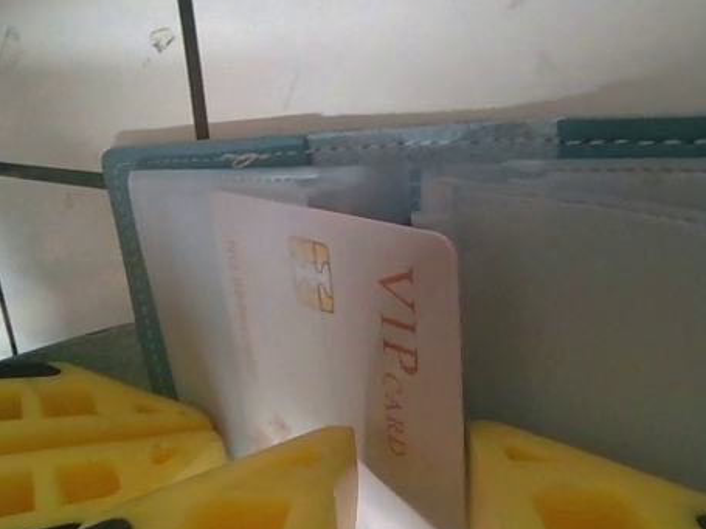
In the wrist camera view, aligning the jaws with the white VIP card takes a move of 10 mm to the left and 23 mm up.
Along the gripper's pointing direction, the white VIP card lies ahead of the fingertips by 8 mm.
